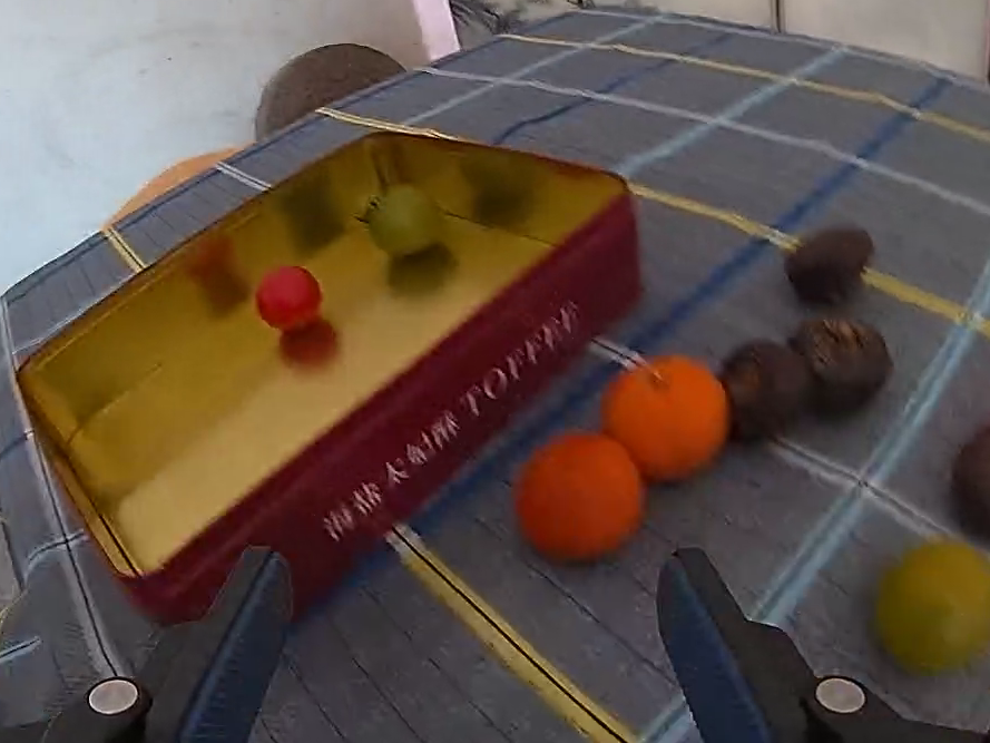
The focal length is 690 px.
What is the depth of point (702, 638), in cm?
8.7
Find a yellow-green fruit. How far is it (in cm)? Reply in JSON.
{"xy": [942, 592], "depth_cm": 13.2}
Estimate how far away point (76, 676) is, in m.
0.193
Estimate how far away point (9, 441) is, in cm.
31.4
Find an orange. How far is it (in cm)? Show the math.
Location: (664, 411)
Edges: (631, 369), (709, 461)
Size in the image = √((709 − 631)² + (461 − 369)²) = 121 px
True size ≈ 3.7 cm
Distance = focal length × true size ÷ size in the image = 690 × 3.7 ÷ 121 = 21.1 cm
